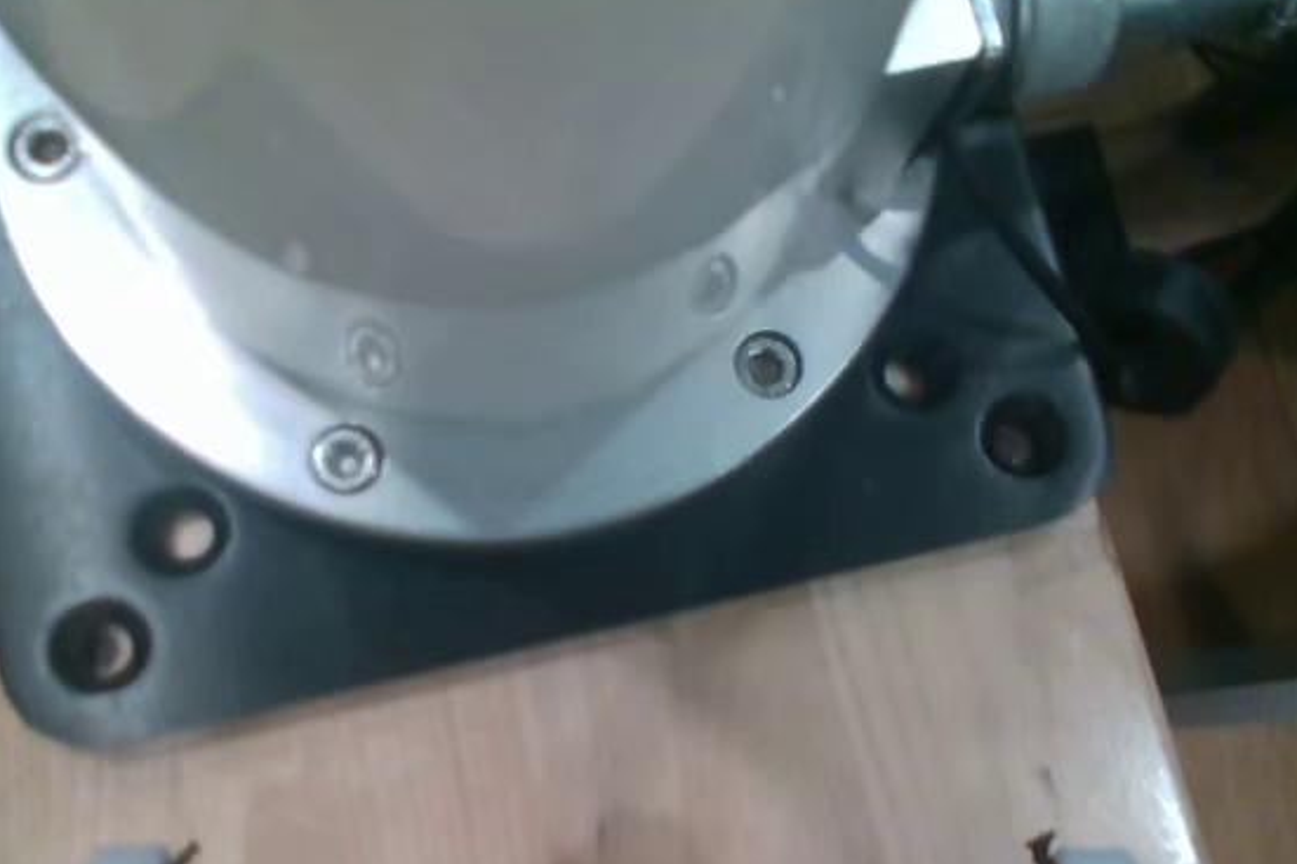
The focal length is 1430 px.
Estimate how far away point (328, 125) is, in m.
0.102
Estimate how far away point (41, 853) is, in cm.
17.6
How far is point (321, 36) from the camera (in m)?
0.091
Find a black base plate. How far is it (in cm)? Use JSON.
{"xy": [302, 613], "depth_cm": 17.9}
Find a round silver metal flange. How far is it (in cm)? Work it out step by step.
Location: (570, 415)
Opposite edges: (14, 250), (838, 375)
Span in the image = √((838 - 14)² + (375 - 250)²) = 833 px
Real span ≈ 10.1 cm
Depth = focal length · real span / span in the image = 1430 · 10.1 / 833 = 17.3 cm
